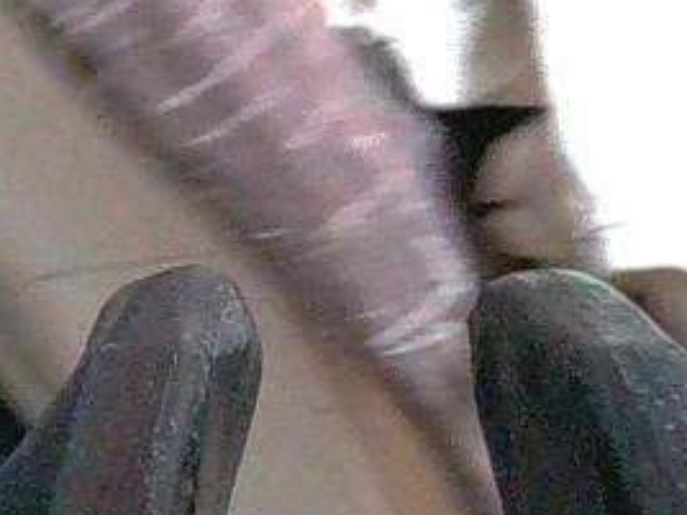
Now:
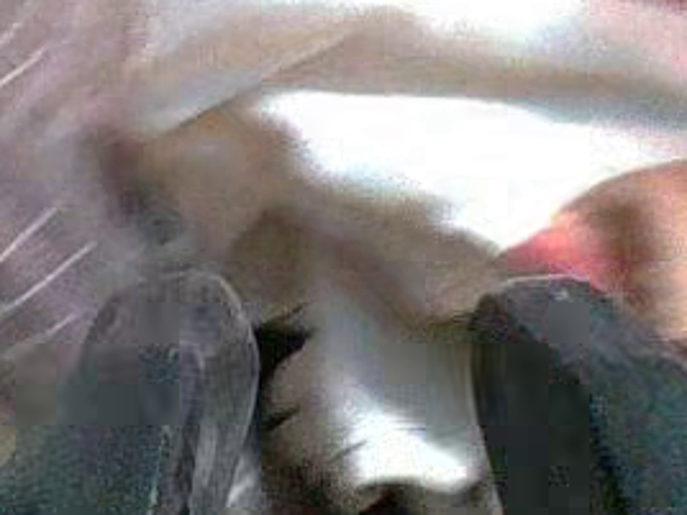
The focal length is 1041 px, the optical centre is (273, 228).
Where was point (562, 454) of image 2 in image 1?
on the gripper
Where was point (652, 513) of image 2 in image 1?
on the gripper
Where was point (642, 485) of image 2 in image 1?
on the gripper
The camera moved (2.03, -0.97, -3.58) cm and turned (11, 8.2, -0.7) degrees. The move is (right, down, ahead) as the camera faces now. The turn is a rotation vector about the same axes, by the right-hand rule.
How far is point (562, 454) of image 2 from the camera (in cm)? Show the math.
In image 1: it moves with the camera, so can't triangulate
Depth by eye: about 7.7 cm
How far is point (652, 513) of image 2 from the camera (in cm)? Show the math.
In image 1: it moves with the camera, so can't triangulate
Depth by eye: about 6.3 cm
